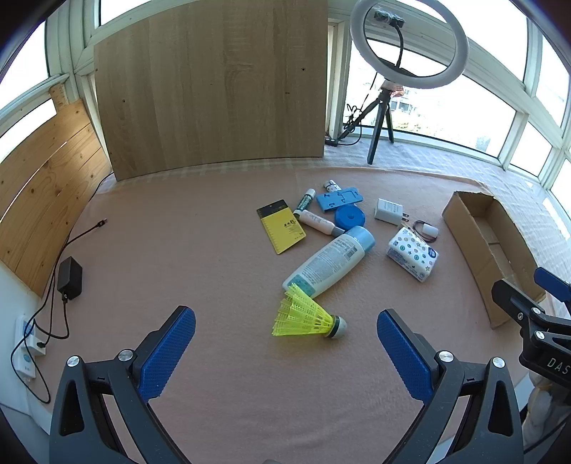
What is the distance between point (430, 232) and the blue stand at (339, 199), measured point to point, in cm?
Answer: About 17.7cm
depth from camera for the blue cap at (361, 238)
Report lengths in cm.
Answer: About 29.4cm
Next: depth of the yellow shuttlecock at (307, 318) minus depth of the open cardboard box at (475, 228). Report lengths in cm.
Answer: About -6.0cm
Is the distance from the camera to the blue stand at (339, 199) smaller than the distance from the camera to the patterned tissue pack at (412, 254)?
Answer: No
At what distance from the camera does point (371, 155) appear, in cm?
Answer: About 46.8cm
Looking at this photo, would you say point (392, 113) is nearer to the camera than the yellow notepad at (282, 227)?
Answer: No
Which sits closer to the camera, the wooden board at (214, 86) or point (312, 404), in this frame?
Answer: Point (312, 404)
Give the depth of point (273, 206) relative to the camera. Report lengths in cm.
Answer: About 36.6cm
